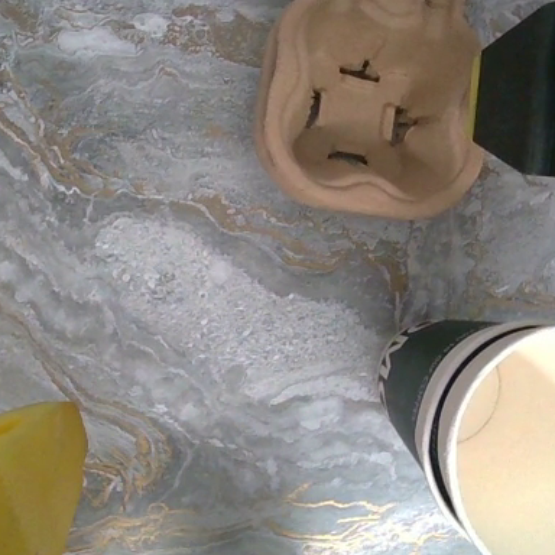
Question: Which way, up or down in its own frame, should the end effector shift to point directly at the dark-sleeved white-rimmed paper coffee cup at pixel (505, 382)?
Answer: Down

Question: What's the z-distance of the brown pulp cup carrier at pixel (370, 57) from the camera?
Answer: 28.2cm

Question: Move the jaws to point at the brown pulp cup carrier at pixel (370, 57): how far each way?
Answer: 2.5cm right, 2.2cm up

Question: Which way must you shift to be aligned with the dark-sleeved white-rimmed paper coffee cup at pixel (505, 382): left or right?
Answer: Right

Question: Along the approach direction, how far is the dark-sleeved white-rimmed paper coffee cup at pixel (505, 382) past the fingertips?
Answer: 15.9cm

